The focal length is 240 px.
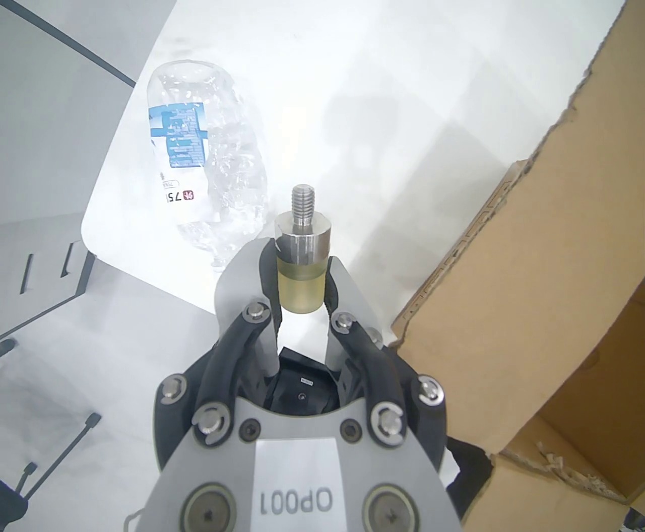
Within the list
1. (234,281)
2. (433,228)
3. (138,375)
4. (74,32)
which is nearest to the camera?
(234,281)

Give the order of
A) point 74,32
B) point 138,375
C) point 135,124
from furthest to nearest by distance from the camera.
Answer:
point 138,375
point 74,32
point 135,124

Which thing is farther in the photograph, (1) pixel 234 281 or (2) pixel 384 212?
(2) pixel 384 212

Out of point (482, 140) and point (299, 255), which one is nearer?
point (299, 255)

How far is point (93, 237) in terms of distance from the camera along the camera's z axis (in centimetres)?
24.0

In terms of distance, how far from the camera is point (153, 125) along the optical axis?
0.578 feet

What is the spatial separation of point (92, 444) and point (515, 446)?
66.99 inches

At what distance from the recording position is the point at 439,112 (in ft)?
0.78

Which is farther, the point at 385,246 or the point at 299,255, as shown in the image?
the point at 385,246

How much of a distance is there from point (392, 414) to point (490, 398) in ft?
0.37

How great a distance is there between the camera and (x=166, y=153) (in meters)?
0.18

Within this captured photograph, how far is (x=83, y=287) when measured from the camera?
2.783 ft

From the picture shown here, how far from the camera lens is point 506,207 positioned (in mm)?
127

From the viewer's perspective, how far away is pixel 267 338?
0.08 metres

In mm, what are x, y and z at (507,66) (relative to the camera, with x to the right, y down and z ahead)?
(210, -204, 228)

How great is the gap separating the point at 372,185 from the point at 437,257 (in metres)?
0.11

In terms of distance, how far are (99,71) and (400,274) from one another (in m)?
0.76

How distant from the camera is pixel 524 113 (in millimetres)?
241

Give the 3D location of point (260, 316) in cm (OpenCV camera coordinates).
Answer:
(-1.6, 1.8, 8.1)

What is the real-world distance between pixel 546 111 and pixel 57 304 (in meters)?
1.25

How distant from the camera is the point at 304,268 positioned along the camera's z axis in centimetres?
11.4

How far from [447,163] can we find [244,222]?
0.22 metres

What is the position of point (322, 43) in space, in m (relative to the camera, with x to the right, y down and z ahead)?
(0.015, -0.203, 0.214)
